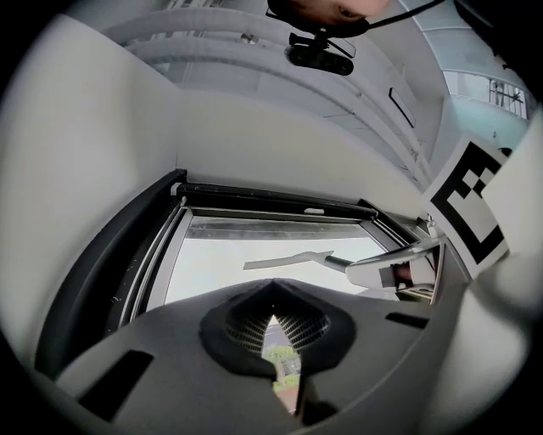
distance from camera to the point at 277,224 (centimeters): 44.7
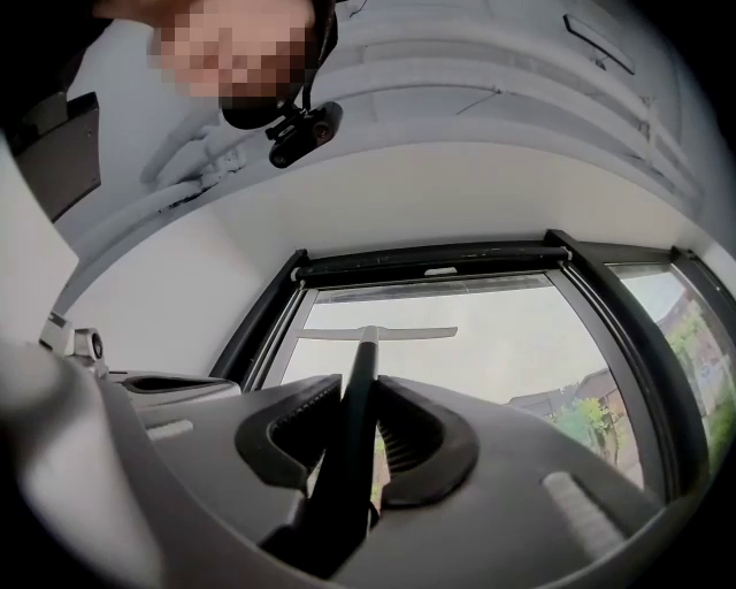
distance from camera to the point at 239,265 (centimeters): 35.0
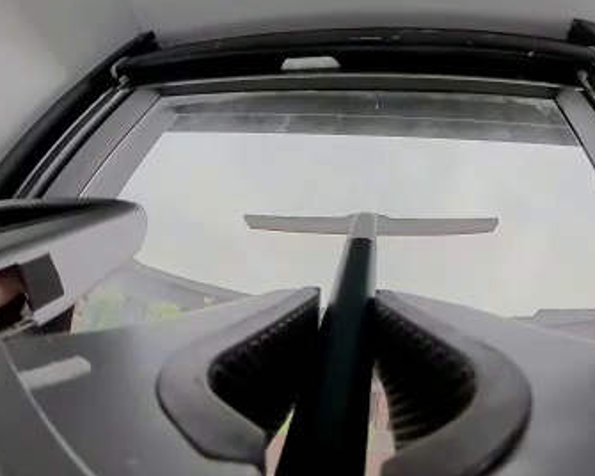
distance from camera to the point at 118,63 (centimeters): 41.7
